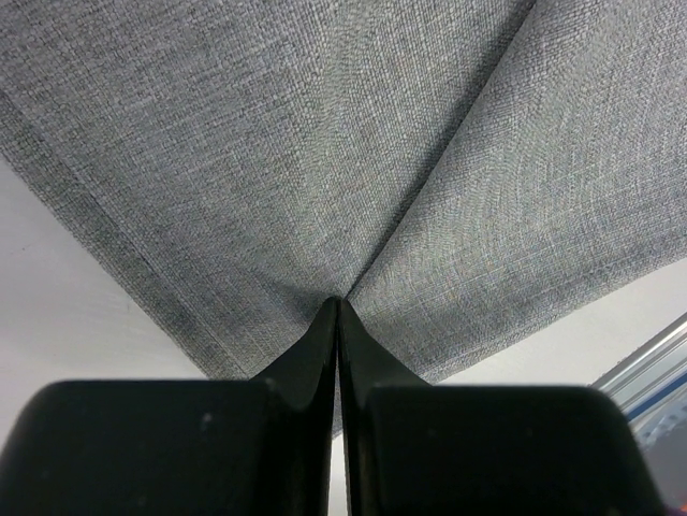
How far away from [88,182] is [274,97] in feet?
0.163

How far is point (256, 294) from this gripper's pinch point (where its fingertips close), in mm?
30

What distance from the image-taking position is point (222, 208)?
0.377 feet

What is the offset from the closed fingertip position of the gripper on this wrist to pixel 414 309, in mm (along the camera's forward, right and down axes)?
(3, 29, -1)

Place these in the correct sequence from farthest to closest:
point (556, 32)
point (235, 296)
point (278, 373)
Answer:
1. point (235, 296)
2. point (556, 32)
3. point (278, 373)

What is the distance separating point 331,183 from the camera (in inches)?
4.79

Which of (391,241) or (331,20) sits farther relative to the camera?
(391,241)

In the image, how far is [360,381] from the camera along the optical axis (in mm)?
81

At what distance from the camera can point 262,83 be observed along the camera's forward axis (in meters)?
0.099

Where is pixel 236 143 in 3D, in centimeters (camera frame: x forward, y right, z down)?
(10.6, -2.7, -3.0)

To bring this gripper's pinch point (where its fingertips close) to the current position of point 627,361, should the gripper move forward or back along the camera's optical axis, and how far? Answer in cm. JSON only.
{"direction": "forward", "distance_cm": 9.6}

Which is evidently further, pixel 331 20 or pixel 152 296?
pixel 152 296

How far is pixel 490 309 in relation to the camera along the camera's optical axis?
0.512 ft

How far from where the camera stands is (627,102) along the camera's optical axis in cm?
13.0

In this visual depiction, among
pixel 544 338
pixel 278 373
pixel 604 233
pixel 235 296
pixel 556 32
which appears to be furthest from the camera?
pixel 544 338

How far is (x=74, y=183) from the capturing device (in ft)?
0.330

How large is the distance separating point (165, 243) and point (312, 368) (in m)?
0.057

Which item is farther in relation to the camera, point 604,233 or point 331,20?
point 604,233

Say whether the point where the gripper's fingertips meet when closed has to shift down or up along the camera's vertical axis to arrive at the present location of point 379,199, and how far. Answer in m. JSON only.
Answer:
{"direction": "up", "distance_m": 0.037}

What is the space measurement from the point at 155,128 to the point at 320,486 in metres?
0.086

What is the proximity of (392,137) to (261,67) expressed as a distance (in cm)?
4.1

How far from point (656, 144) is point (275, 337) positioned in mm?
145

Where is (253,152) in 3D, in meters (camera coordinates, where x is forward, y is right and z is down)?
(0.109, -0.023, -0.028)

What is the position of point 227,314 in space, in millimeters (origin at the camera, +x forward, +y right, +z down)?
(134, -37, 17)

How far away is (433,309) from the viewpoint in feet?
0.503

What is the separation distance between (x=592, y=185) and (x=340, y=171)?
0.293 ft

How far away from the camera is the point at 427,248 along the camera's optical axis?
0.140 meters
